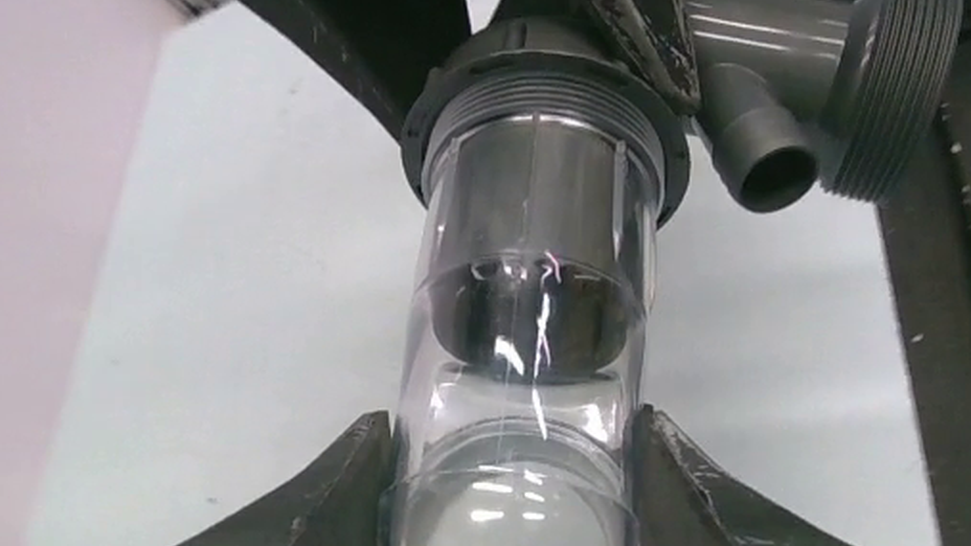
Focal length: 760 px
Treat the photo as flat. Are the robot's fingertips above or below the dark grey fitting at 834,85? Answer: The robot's fingertips appear below the dark grey fitting at 834,85 in the photo.
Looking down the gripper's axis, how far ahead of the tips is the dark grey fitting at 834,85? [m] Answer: Roughly 0.076 metres.
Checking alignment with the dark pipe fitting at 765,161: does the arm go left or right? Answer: Pretty sure it's right.
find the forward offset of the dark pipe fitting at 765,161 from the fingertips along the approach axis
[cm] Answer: Roughly 5.9 centimetres ahead of the tips.
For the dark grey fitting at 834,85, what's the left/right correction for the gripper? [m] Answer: That's 0.076 metres to the right.
